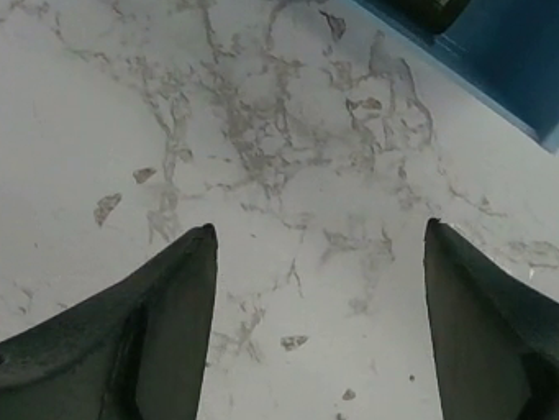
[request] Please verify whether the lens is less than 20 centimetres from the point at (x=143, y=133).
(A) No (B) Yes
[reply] (A)
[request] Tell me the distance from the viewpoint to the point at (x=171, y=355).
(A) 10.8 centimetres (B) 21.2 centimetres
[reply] (A)
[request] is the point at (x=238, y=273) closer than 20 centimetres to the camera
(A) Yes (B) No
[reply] (B)
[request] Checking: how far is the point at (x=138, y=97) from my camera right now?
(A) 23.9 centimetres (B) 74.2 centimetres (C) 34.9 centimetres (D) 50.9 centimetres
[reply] (A)
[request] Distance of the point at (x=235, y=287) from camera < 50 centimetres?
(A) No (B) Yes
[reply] (B)
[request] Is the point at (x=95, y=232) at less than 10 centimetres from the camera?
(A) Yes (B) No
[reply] (B)
